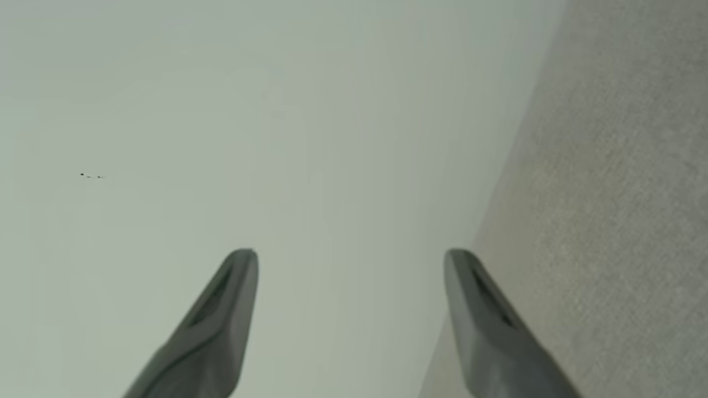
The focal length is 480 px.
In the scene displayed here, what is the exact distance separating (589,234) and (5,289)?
0.926 m

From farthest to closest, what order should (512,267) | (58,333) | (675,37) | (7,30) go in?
(58,333)
(7,30)
(512,267)
(675,37)

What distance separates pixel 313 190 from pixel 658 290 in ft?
1.722

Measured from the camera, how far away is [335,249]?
0.734 meters

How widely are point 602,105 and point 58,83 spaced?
0.643 metres

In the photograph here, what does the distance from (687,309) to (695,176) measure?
0.054m

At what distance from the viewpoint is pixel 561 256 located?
28.4 cm

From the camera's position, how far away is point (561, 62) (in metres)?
0.347

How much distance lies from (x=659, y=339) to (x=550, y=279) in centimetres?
9.8

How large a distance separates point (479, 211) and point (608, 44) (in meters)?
0.422

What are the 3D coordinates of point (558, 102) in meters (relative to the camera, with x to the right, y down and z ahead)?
(0.143, -0.068, 0.338)

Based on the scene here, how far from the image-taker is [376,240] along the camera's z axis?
72.4cm

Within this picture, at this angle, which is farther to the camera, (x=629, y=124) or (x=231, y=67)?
(x=231, y=67)

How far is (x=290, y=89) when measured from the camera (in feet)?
2.026

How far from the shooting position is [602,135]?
0.874 feet

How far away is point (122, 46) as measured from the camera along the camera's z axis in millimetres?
598

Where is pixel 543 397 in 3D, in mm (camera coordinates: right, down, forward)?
(29, 30, 70)

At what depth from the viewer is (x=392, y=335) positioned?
824 mm

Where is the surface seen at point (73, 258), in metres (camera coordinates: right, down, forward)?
(-0.465, 0.097, 0.758)

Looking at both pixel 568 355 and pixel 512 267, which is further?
pixel 512 267

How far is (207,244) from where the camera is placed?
74.1 centimetres

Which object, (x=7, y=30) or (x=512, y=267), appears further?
(x=7, y=30)

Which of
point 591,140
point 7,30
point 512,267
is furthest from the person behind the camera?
point 7,30
